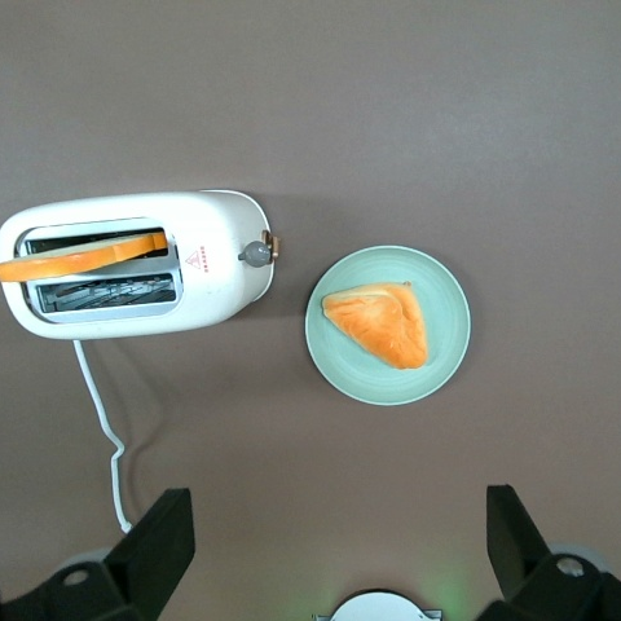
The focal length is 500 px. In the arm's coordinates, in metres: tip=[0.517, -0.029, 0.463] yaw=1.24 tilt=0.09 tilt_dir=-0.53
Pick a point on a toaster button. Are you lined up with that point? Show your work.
Toaster button: at (256, 252)
Spot straight below the gripper: (375, 274)
Gap right in the picture ≈ -0.106 m
Gap up in the picture ≈ 0.042 m
Picture right, in the arm's axes = (cos(yaw), sin(yaw)) = (cos(1.24), sin(1.24)) = (0.325, 0.946)
Picture up, in the arm's axes = (-sin(yaw), cos(yaw)) = (-0.946, 0.325)
Move = gap right × picture right + gap up × picture up = -0.106 × (0.325, 0.946) + 0.042 × (-0.946, 0.325) = (-0.074, -0.087) m
Goal = tip + move = (0.517, -0.029) + (-0.074, -0.087) = (0.443, -0.116) m
Length of the move = √((-0.074)² + (-0.087)²) = 0.114 m
Lined up (within 0.02 m)? 0.114 ≥ 0.02, so no
